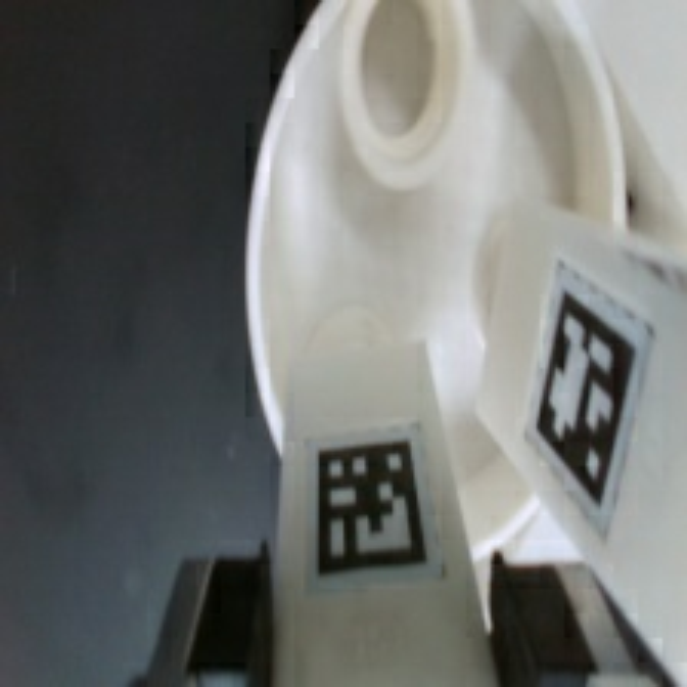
Determine whether the spot at pixel (179,464) is positioned farther from the camera than the spot at pixel (38,72). Yes.
Which is at less depth: the spot at pixel (670,642) or the spot at pixel (262,443)? The spot at pixel (670,642).
How far is the spot at pixel (473,118) from where the picture was taken (cm)? About 14.4 centimeters.
The spot at pixel (262,443) to the spot at pixel (19,259), how far (cm)? About 8.2 centimeters.
